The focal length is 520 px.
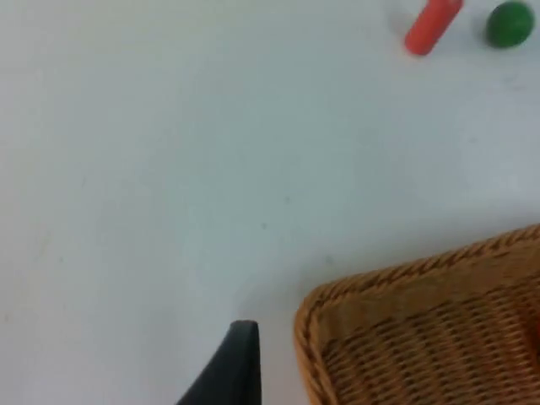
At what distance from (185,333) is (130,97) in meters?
0.20

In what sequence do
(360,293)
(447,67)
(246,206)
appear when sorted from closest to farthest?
(360,293), (246,206), (447,67)

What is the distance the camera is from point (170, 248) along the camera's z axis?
382 mm

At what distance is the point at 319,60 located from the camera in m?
0.48

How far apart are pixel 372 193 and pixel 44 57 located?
290mm

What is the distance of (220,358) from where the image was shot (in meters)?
0.12

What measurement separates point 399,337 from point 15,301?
26.6 centimetres

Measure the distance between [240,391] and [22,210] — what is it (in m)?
0.31

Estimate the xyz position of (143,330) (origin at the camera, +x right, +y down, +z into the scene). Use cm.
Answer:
(-8.8, 8.1, 35.5)

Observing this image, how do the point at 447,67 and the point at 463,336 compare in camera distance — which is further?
the point at 447,67

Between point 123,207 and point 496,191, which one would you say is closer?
point 123,207

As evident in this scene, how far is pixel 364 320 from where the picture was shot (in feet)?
1.22

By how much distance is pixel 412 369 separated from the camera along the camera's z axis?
1.225ft

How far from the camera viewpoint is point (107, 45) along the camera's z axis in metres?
0.44

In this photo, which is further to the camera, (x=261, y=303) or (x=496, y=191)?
(x=496, y=191)

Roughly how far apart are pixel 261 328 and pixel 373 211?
0.454 feet

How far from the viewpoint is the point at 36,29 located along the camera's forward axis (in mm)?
427

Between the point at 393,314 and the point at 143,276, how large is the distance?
0.605 ft

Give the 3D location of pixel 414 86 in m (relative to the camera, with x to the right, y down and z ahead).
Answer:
(0.135, -0.120, 0.497)

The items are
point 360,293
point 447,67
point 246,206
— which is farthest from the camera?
point 447,67

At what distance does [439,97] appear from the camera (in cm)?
49.9

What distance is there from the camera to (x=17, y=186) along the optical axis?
37.5 centimetres

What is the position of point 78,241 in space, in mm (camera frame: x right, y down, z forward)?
(-138, 21, 369)
